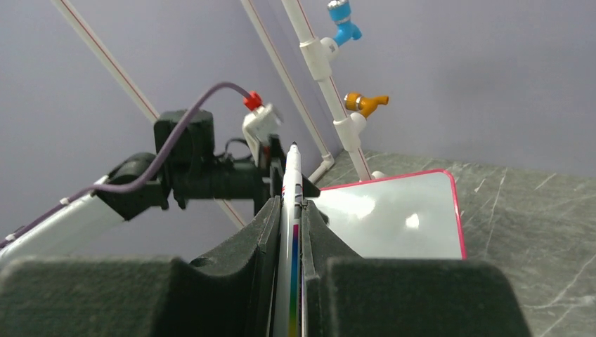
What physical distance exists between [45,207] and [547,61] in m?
1.01

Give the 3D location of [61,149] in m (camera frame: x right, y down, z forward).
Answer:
(-0.508, -0.038, 0.633)

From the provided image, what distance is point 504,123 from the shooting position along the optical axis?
656 mm

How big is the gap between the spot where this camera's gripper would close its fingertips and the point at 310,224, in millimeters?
42

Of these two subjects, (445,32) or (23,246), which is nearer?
(23,246)

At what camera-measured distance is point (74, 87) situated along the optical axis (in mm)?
621

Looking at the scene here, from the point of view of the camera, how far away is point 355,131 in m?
0.56

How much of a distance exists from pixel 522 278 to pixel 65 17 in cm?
97.6

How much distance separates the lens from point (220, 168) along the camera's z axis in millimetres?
403

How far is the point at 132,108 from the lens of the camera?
0.69 metres

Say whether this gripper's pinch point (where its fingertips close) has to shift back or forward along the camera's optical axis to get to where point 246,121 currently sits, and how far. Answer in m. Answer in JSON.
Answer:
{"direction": "forward", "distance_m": 0.225}

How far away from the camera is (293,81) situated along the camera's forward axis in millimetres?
944

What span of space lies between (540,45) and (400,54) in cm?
27.7

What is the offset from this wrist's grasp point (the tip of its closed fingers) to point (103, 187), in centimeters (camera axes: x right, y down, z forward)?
(-24.1, 0.7, 22.4)

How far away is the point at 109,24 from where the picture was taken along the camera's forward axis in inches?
25.32

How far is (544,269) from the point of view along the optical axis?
20.14 inches

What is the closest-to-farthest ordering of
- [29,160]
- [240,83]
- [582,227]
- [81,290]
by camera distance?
[81,290] < [582,227] < [29,160] < [240,83]

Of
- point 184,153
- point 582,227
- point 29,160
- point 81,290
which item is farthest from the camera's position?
point 29,160

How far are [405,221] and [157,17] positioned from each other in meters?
0.70

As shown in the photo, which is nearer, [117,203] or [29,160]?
[117,203]

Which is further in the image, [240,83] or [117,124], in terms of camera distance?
[240,83]

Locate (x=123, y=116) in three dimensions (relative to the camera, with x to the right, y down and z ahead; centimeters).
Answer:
(-41.0, -11.5, 68.9)

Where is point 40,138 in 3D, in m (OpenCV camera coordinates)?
(-0.532, -0.058, 0.609)

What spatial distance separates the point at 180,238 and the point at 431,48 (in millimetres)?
786

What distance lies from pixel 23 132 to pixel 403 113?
0.87 m

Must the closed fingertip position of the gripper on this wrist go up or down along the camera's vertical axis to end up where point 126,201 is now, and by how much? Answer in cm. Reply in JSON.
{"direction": "down", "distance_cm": 2.5}

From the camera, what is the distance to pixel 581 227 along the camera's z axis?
536 millimetres
